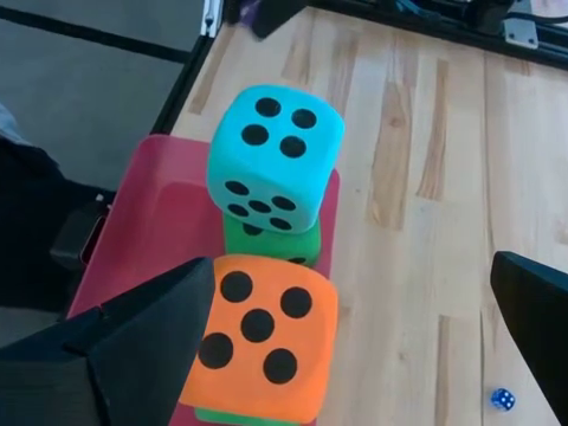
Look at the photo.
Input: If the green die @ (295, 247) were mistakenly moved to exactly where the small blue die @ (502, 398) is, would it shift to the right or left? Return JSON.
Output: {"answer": "right"}
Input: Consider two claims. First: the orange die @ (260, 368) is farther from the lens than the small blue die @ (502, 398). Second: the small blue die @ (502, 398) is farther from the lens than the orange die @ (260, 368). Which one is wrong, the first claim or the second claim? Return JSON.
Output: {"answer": "the first claim"}
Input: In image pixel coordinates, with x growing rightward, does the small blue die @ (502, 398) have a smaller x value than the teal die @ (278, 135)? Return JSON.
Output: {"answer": "no"}
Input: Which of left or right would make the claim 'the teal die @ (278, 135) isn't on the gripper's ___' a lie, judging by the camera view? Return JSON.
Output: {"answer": "left"}
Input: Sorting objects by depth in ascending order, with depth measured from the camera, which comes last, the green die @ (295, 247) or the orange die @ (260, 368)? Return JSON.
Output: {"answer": "the green die"}
